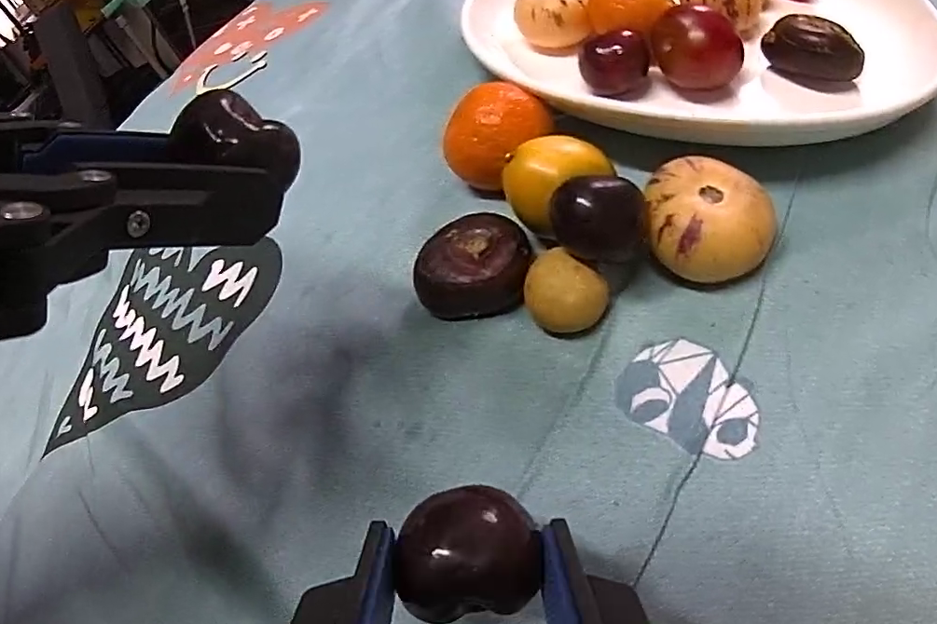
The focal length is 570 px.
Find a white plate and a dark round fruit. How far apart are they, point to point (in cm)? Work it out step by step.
White plate: pixel (901, 31), depth: about 18.6 cm
Dark round fruit: pixel (466, 548), depth: about 11.0 cm
Offset in the image plane: about 30.9 cm
Depth offset = 18.6 - 11.0 = 7.6 cm
Straight-line distance = sqrt(offset in the image plane^2 + depth offset^2) = sqrt(30.9^2 + 7.6^2) = 31.8 cm
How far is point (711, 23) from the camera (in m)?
0.182
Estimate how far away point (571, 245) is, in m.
0.170
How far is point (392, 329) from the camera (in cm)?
20.8
